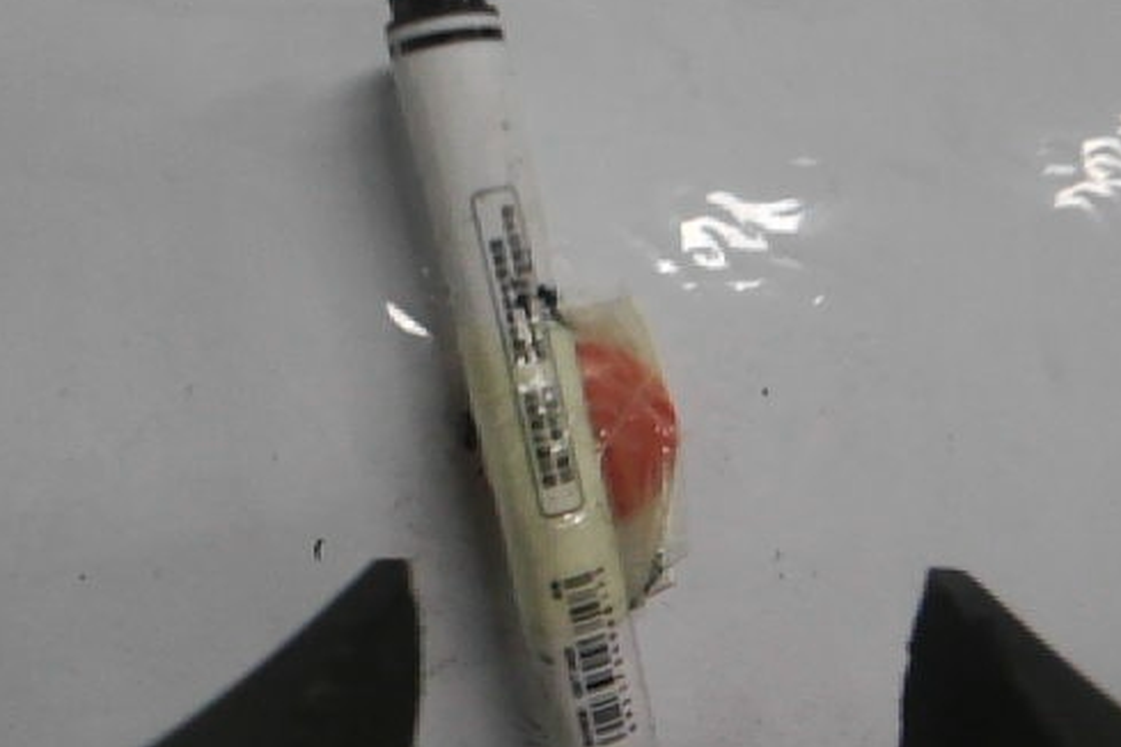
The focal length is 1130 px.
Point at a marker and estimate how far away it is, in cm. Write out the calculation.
Location: (448, 53)
Endpoints: (484, 459), (592, 434)
Size in the image = sqrt((592 - 484)**2 + (459 - 434)**2) = 111 px
Physical size ~ 1.5 cm
Distance = focal length * physical size / size in the image = 1130 * 1.5 / 111 = 15.3 cm
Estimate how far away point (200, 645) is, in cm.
16.7
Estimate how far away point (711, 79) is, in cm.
18.0
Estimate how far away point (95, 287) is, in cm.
15.9
